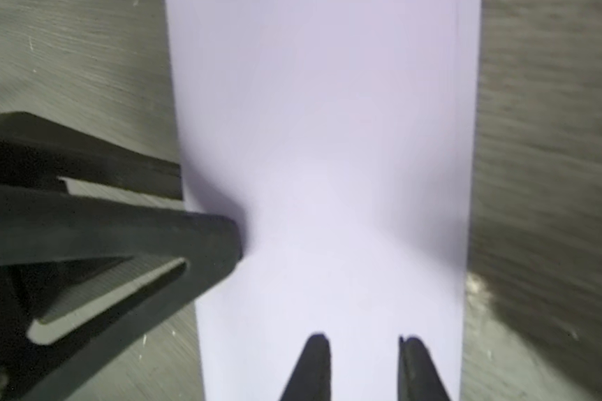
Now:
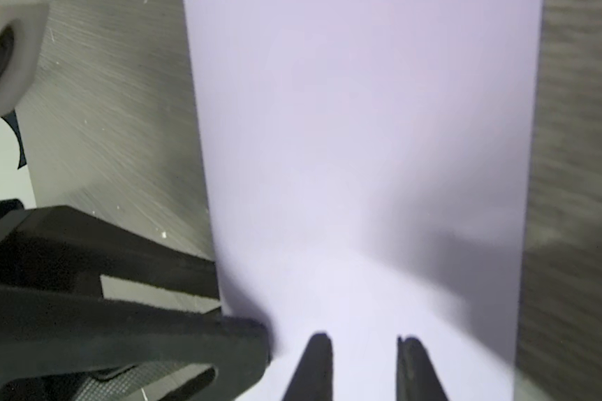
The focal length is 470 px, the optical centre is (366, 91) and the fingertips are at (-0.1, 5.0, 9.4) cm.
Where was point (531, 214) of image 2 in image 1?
[480, 167]
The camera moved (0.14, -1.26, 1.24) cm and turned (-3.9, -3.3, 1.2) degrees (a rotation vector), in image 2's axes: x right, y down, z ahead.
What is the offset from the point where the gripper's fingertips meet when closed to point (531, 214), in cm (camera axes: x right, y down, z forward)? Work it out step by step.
In image 1: (480, 167)
Lens distortion: small
Without the rotation = (480, 167) rotated by (3.9, 3.3, -1.2) degrees = (509, 133)
Disparity in y = 133 - 214 = -81 px
Pixels from centre = 133 - 91 = 42 px
Depth = (focal length × move down - pixels from centre × move ahead) / disparity = (470 × (-1.26) - 42 × 1.24) / (-81) = (-592.2 - 52.08) / (-81) = -644.28 / (-81) = 8.0 cm
Right of the camera = (x - centre x) × depth / focal length = (531 - 366) × 8.0 / 470 = 2.8 cm
Down from the camera = (y - centre y) × depth / focal length = (214 - 91) × 8.0 / 470 = 2.1 cm
From the fingertips = (right, down, depth) - fingertips = (2.8, 2.1, 8.0) - (-0.1, 5.0, 9.4) = (2.9, -2.9, -1.4) cm
Is that point where the fingertips would close? no
